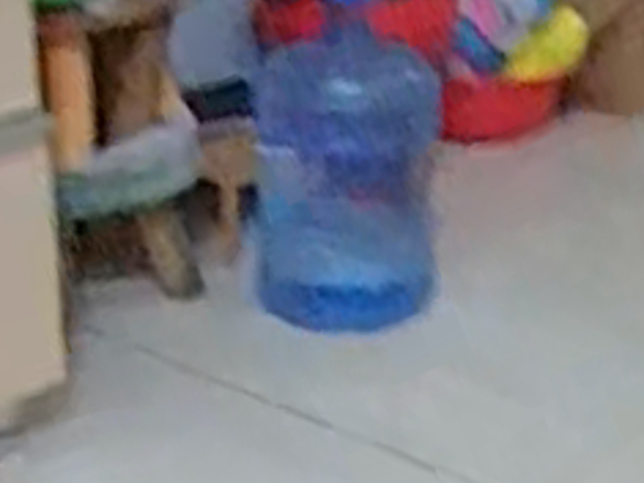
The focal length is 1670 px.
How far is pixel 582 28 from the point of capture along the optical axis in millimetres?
2334

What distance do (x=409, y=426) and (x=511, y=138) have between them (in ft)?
2.381

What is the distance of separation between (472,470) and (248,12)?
2.660ft

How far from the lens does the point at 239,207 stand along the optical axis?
1.956 m

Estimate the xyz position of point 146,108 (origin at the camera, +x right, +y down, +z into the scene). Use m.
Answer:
(-0.182, -0.138, 1.757)

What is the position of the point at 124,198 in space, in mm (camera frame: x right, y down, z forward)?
(-208, -45, 1779)

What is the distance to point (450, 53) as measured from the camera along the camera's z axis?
211.5cm

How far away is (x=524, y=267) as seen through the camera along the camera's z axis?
74.08 inches

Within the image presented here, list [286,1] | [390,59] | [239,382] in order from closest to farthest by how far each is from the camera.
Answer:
[239,382], [390,59], [286,1]

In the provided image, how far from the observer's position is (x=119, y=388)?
1.587 meters

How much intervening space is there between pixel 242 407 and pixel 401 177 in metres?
0.309

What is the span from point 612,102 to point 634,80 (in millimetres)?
48

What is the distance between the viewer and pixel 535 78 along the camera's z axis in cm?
232.5

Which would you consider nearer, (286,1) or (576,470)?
(576,470)

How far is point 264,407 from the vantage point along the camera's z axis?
5.215ft

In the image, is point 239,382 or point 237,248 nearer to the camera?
point 239,382

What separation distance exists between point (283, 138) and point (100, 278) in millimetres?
251

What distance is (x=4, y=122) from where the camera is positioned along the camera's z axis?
1.407 metres

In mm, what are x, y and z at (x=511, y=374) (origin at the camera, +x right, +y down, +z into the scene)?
(201, 141, 1762)

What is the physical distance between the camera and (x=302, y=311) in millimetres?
1858

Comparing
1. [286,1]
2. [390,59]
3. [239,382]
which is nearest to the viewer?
[239,382]

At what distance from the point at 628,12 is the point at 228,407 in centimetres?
107.0
